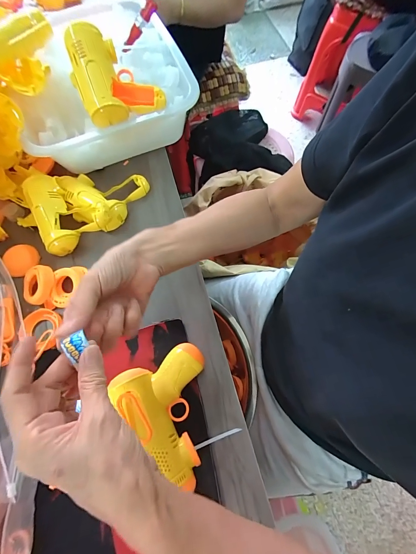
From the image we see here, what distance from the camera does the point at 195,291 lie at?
1.233ft

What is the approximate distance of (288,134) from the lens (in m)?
1.432

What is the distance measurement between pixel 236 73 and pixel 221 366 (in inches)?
40.52

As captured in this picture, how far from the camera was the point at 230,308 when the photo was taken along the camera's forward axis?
562 mm

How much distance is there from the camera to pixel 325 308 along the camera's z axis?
0.784 ft

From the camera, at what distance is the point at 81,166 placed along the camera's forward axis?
1.515 ft

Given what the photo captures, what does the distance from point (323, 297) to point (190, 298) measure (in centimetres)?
18.8

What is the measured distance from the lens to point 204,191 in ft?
2.011

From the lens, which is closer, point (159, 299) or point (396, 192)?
point (396, 192)

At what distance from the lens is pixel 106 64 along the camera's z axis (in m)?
0.383

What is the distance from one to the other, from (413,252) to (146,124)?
1.319 feet

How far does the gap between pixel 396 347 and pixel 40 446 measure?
9.50 inches

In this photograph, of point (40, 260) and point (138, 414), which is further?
point (40, 260)

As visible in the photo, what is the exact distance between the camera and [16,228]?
447 mm

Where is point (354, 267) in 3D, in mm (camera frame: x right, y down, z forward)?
(117, -7, 206)

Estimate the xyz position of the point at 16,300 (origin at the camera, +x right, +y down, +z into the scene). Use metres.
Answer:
(-0.282, 0.035, 0.382)

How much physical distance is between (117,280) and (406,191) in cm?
24.1

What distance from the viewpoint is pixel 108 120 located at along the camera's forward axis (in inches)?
15.67

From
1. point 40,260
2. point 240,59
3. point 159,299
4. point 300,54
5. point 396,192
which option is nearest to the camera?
point 396,192

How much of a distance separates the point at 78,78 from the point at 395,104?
1.361 feet

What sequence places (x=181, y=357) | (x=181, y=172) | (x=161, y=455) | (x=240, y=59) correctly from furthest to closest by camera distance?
1. (x=240, y=59)
2. (x=181, y=172)
3. (x=181, y=357)
4. (x=161, y=455)

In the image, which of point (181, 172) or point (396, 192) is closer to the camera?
point (396, 192)

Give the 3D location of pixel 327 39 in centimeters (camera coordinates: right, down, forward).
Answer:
(51.8, -103.0, 112.3)
